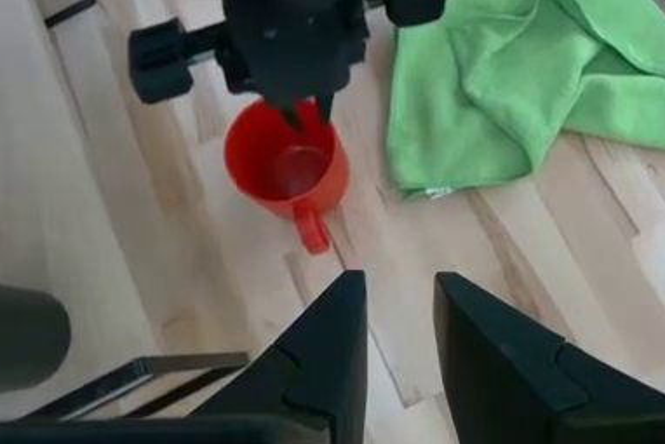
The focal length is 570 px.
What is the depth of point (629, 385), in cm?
6.6
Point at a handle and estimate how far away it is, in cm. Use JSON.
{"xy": [310, 223], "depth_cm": 45.3}
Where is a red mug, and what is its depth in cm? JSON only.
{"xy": [286, 162], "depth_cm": 50.0}
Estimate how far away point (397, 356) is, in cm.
46.0
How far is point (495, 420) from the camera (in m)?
0.077
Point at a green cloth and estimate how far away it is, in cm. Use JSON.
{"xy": [549, 60], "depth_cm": 47.7}
